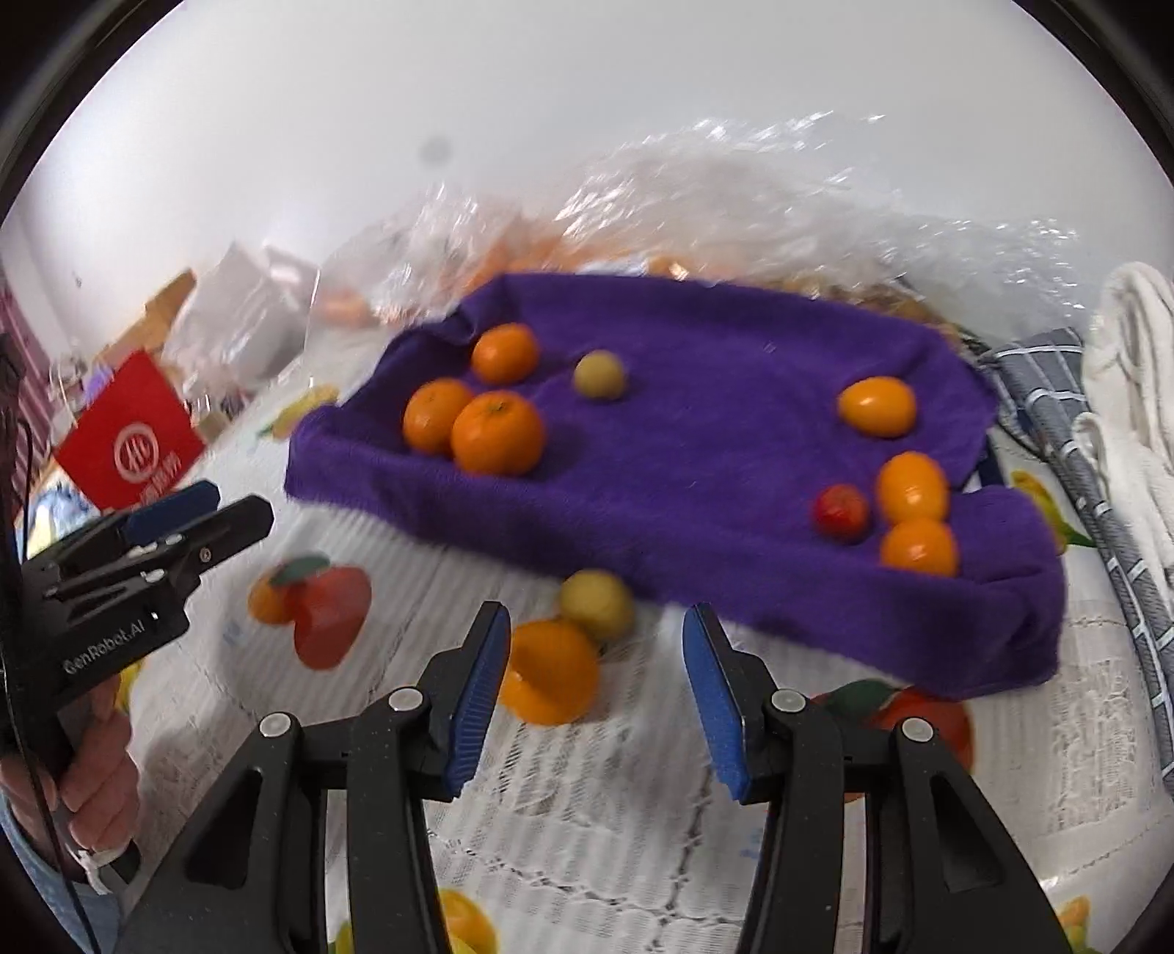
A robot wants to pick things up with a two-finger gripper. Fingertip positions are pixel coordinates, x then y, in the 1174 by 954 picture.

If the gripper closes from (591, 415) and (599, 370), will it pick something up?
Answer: Yes

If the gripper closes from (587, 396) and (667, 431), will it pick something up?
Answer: No

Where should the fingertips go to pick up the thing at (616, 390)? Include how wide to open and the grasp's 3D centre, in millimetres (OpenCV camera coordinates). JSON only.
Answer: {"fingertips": [[566, 387], [635, 398]], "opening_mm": 41, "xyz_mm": [2, -58, 240]}

